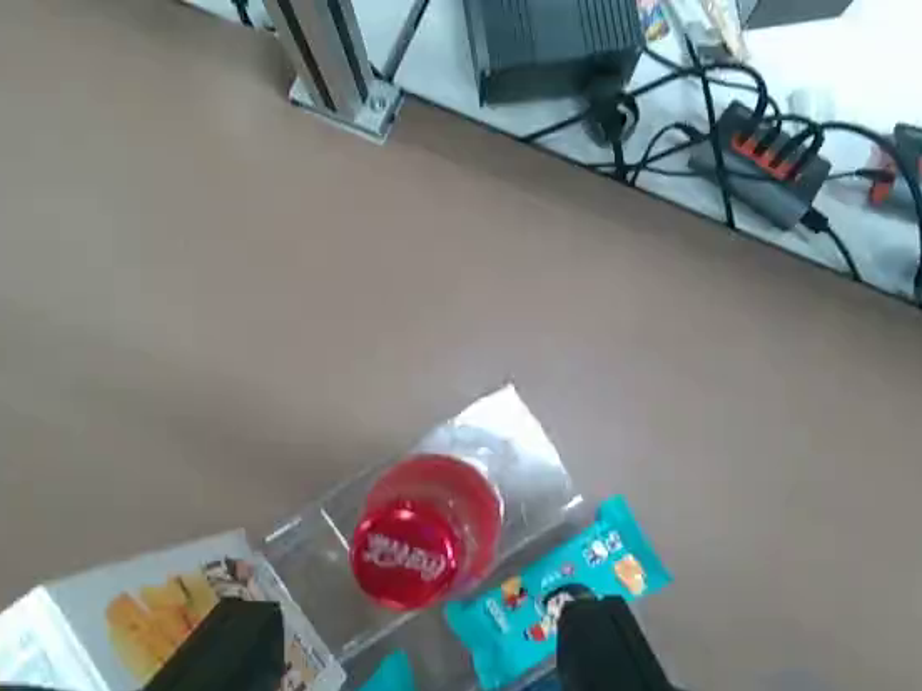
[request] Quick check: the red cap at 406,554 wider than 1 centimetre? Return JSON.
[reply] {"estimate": true}
